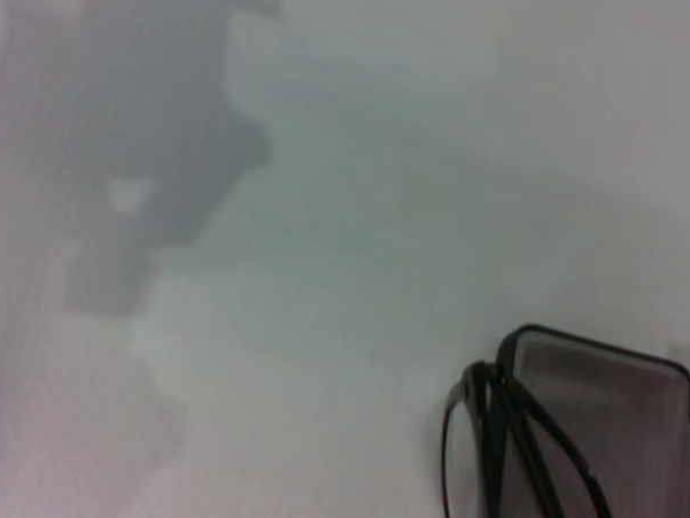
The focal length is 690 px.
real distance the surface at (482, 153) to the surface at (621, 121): 6.3 centimeters.
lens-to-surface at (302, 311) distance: 22.7 centimeters.
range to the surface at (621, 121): 27.9 centimeters.
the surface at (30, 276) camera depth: 21.1 centimeters.
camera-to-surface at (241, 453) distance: 20.9 centimeters.
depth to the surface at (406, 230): 24.4 centimeters.
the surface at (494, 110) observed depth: 26.7 centimeters.
